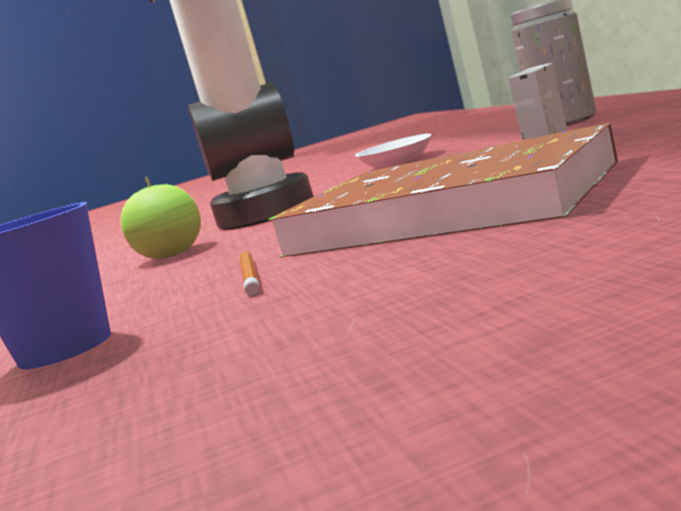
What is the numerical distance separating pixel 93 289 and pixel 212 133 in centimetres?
34.2

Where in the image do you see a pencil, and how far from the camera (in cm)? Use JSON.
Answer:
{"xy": [249, 274], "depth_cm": 54.7}

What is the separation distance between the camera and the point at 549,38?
0.88m

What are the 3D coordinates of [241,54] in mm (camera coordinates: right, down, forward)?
(-102, -207, 811)

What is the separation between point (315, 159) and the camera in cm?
141.6

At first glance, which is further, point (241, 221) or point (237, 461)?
point (241, 221)

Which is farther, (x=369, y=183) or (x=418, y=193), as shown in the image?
(x=369, y=183)

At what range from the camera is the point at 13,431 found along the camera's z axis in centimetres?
38.8

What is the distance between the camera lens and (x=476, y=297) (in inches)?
15.30

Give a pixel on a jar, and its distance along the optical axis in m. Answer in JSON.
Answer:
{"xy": [561, 47], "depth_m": 0.885}

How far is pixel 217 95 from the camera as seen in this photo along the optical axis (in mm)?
815

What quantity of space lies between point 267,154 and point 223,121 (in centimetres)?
5.8

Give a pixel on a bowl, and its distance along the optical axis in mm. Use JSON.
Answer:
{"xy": [395, 153], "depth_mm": 958}

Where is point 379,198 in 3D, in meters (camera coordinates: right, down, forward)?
(0.028, -0.041, 0.566)

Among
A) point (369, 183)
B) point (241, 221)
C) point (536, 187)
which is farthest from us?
point (241, 221)

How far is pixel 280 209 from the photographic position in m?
0.83

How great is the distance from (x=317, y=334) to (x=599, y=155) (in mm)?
299

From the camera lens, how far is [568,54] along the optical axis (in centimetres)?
88.8

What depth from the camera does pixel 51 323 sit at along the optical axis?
0.49m

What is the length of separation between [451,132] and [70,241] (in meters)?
0.82

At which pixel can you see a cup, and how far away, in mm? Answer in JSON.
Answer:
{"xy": [38, 284], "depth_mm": 480}
